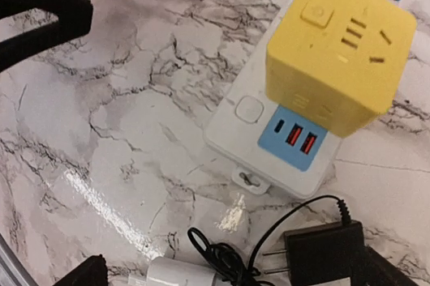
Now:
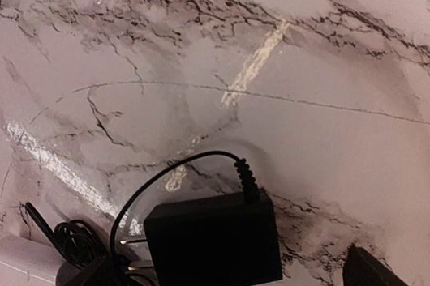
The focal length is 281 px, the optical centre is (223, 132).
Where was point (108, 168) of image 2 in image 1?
[250, 207]
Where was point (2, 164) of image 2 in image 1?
[154, 203]
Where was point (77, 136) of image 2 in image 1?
[227, 185]
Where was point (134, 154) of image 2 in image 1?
[270, 198]
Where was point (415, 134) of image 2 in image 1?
out of view
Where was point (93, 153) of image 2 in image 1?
[240, 197]
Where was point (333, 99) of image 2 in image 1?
[390, 162]
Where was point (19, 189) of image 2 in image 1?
[170, 222]
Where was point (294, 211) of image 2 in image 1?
[367, 234]
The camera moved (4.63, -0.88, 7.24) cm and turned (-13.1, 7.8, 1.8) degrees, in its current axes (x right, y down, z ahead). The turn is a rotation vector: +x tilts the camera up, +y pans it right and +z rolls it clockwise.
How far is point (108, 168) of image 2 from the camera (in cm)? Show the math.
Match in image 1: (250, 207)
Lens distortion: too large to triangulate
Depth by eye: about 12.0 cm
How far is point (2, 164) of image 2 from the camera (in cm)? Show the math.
Match in image 1: (154, 203)
Lens distortion: too large to triangulate
Depth by eye: about 11.9 cm
